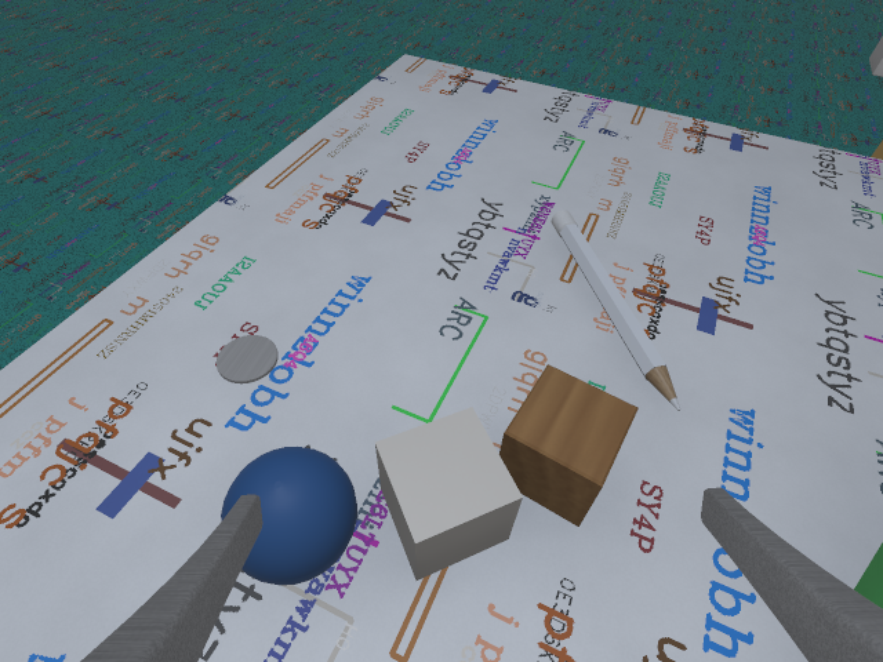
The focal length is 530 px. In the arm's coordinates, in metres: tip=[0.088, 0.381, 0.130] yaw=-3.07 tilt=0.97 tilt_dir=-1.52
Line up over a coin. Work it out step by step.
Coin: pixel (247, 359)
Spot straight below the gripper: (463, 596)
Gap right in the picture ~ -0.088 m
Gap up in the picture ~ 0.093 m
Picture right, in the arm's axes = (cos(yaw), sin(yaw)) = (cos(-3.07), sin(-3.07)) = (-0.997, -0.072)
Picture up, in the arm's axes = (-sin(yaw), cos(yaw)) = (0.072, -0.997)
Move = gap right * picture right + gap up * picture up = -0.088 * (-0.997, -0.072) + 0.093 * (0.072, -0.997) = (0.094, -0.086) m
Target = tip + move = (0.088, 0.381) + (0.094, -0.086) = (0.182, 0.295) m
Length of the move = sqrt(0.094**2 + (-0.086)**2) = 0.127 m
Lined up before the move (within 0.02 m)? 0.127 >= 0.02, so no
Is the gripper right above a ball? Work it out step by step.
Ball: pixel (295, 513)
Spot straight below the gripper: (463, 596)
Gap right in the picture ~ -0.047 m
Gap up in the picture ~ 0.011 m
Picture right, in the arm's axes = (cos(yaw), sin(yaw)) = (cos(-3.07), sin(-3.07)) = (-0.997, -0.072)
Picture up, in the arm's axes = (-sin(yaw), cos(yaw)) = (0.072, -0.997)
Move = gap right * picture right + gap up * picture up = -0.047 * (-0.997, -0.072) + 0.011 * (0.072, -0.997) = (0.048, -0.008) m
Target = tip + move = (0.088, 0.381) + (0.048, -0.008) = (0.136, 0.373) m
Length of the move = sqrt(0.048**2 + (-0.008)**2) = 0.049 m
Lined up (within 0.02 m)? 0.049 >= 0.02, so no
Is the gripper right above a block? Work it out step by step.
Block: pixel (564, 443)
Spot straight below the gripper: (463, 596)
Gap right in the picture ~ 0.031 m
Gap up in the picture ~ 0.036 m
Picture right, in the arm's axes = (cos(yaw), sin(yaw)) = (cos(-3.07), sin(-3.07)) = (-0.997, -0.072)
Picture up, in the arm's axes = (-sin(yaw), cos(yaw)) = (0.072, -0.997)
Move = gap right * picture right + gap up * picture up = 0.031 * (-0.997, -0.072) + 0.036 * (0.072, -0.997) = (-0.028, -0.038) m
Target = tip + move = (0.088, 0.381) + (-0.028, -0.038) = (0.060, 0.343) m
Length of the move = sqrt((-0.028)**2 + (-0.038)**2) = 0.047 m
Lined up (within 0.02 m)? 0.047 >= 0.02, so no
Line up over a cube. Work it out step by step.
Cube: pixel (446, 491)
Spot straight below the gripper: (463, 596)
Gap right in the picture ~ -0.007 m
Gap up in the picture ~ 0.020 m
Picture right, in the arm's axes = (cos(yaw), sin(yaw)) = (cos(-3.07), sin(-3.07)) = (-0.997, -0.072)
Picture up, in the arm's axes = (-sin(yaw), cos(yaw)) = (0.072, -0.997)
Move = gap right * picture right + gap up * picture up = -0.007 * (-0.997, -0.072) + 0.020 * (0.072, -0.997) = (0.008, -0.019) m
Target = tip + move = (0.088, 0.381) + (0.008, -0.019) = (0.096, 0.362) m
Length of the move = sqrt(0.008**2 + (-0.019)**2) = 0.021 m
Lined up before the move (within 0.02 m)? 0.021 >= 0.02, so no
